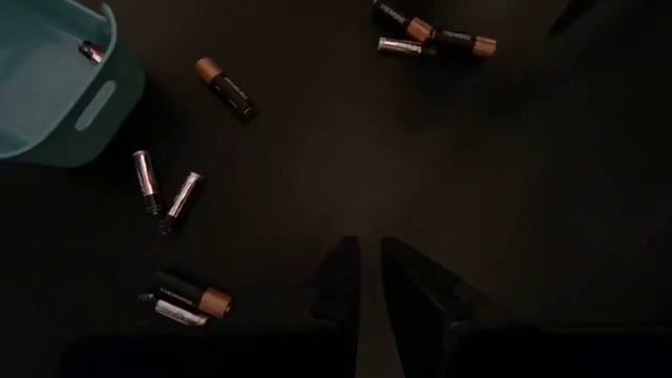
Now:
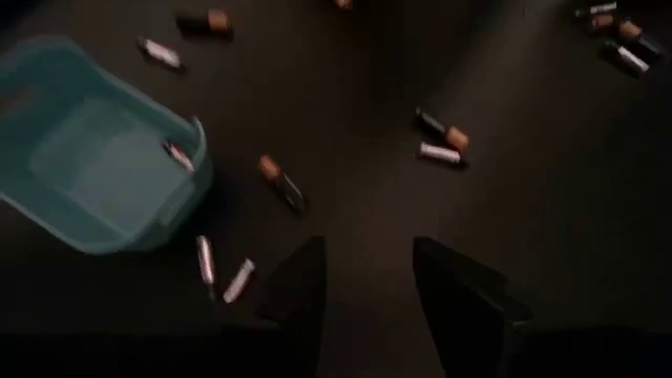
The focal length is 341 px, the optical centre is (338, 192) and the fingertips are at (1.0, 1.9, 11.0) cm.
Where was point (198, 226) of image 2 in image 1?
[136, 142]
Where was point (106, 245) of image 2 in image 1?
[11, 153]
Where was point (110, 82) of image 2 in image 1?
out of view
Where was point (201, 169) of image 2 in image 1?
[114, 63]
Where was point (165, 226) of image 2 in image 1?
[81, 131]
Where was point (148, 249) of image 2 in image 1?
[76, 165]
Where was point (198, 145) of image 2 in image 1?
[111, 36]
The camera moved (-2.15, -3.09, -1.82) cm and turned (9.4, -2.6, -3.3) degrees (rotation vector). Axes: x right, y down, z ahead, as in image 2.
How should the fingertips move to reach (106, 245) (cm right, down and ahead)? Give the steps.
In image 1: (11, 153)
Lens distortion: small
Corrected for the turn = (11, 153) rotated by (-9.4, 2.6, 3.3) degrees = (43, 192)
Parallax in x = 43 - 106 = -63 px
Pixels from centre = 43 - 338 = -295 px
Depth = (focal length * move right - pixels from centre * move ahead) / parallax = (341 * (-2.15) - (-295) * (-1.82)) / (-63) = (-733.15 - 536.9) / (-63) = -1270.05 / (-63) = 20.2 cm
Right of the camera ~ -13.9 cm
Down from the camera ~ 3.2 cm
Offset = (right, down, depth) - fingertips = (-13.9, 3.2, 20.2) - (1.0, 1.9, 11.0) = (-14.9, 1.3, 9.2) cm
Between the fingers? no
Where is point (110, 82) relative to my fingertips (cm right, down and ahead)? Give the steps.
In image 1: out of view, so can't triangulate
Depth ~ 25.9 cm
Right of the camera ~ -17.5 cm
Down from the camera ~ -8.4 cm
Offset = (right, down, depth) - fingertips = (-17.5, -8.4, 25.9) - (1.0, 1.9, 11.0) = (-18.5, -10.3, 14.9) cm
Between the fingers? no
